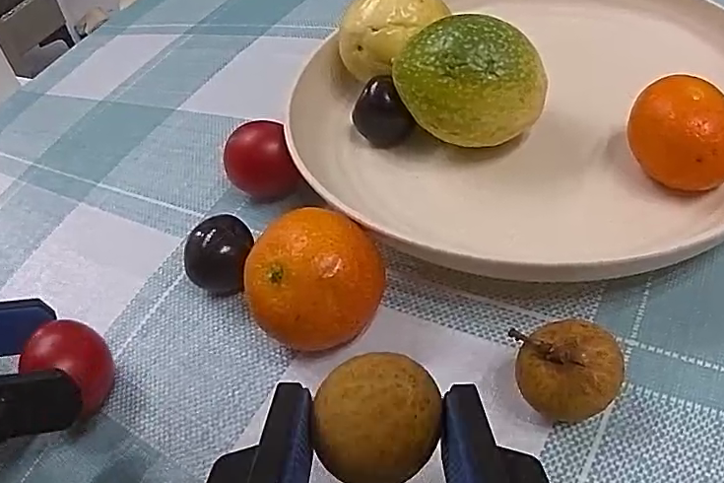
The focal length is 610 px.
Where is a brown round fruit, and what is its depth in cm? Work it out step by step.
Position in the image: (375, 411)
Edges: (313, 418), (439, 424)
Size in the image = √((439 − 313)² + (424 − 418)²) = 126 px
Physical size ≈ 2.4 cm
Distance from the camera = focal length × physical size / size in the image = 610 × 2.4 / 126 = 11.6 cm
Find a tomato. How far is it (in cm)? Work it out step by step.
Position in the image: (260, 167)
Edges: (245, 124), (273, 200)
Size in the image = √((273 − 245)² + (200 − 124)²) = 81 px
Physical size ≈ 3.0 cm
Distance from the camera = focal length × physical size / size in the image = 610 × 3.0 / 81 = 22.6 cm
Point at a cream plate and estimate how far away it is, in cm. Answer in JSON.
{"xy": [561, 202], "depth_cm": 19.3}
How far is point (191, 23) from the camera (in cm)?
38.5
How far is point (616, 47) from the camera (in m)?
0.244
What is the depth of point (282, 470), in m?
0.093
